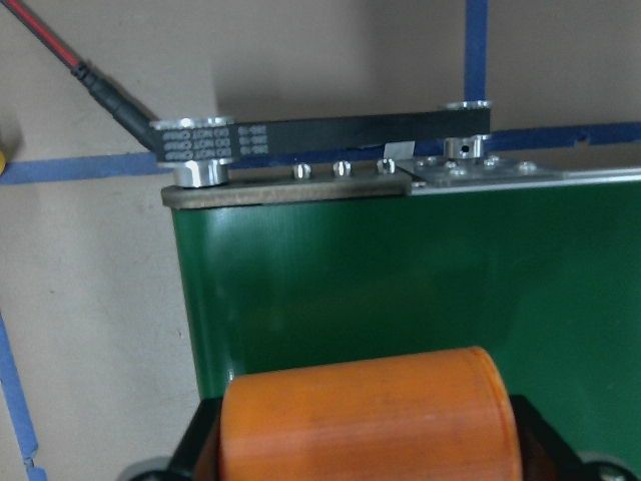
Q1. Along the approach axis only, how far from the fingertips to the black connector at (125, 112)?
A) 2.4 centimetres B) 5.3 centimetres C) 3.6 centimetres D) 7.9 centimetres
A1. B

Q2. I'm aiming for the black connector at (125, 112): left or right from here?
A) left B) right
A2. A

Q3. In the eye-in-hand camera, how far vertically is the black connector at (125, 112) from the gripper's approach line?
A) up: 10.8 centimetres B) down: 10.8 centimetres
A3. A

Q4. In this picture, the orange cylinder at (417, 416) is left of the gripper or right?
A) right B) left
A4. A

